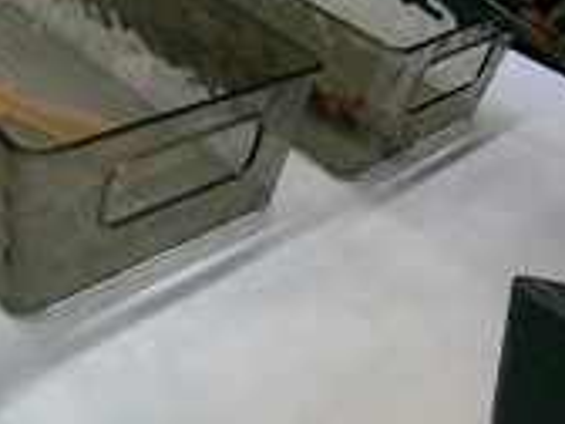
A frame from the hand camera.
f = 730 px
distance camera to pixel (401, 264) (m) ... 0.357
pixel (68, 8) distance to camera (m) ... 0.426
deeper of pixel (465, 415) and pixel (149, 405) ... pixel (465, 415)
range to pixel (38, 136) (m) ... 0.344
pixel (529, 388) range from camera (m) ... 0.094
